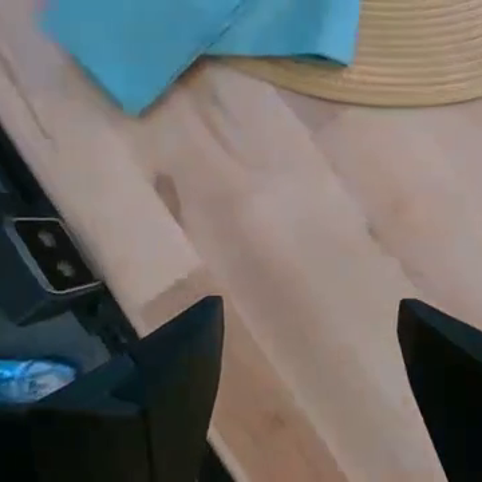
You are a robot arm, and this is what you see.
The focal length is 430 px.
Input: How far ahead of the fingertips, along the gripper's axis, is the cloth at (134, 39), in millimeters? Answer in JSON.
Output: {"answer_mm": 169}
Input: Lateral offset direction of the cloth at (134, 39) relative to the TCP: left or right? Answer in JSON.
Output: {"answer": "left"}
